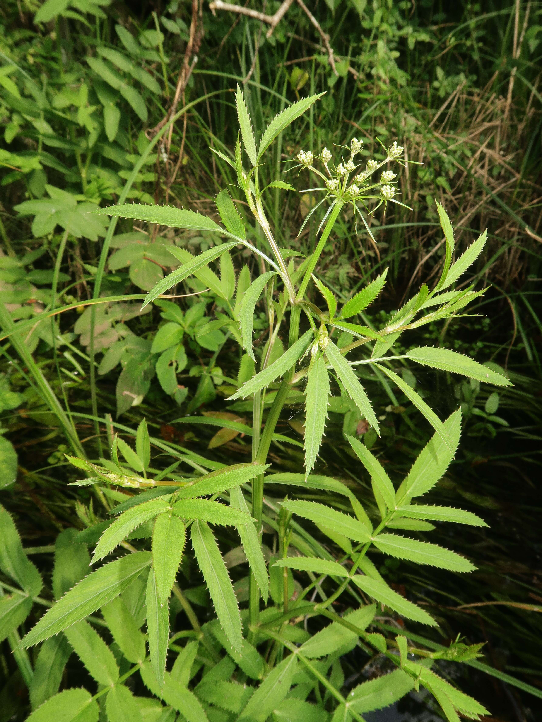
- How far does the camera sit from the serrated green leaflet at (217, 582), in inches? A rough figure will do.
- 13 inches or so.
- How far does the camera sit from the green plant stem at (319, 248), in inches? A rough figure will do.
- 12 inches or so.
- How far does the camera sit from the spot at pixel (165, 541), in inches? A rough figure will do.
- 12 inches or so.
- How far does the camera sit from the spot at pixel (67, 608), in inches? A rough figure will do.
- 12 inches or so.
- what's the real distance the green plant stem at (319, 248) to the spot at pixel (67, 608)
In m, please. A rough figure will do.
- Roughly 0.25 meters in a straight line.
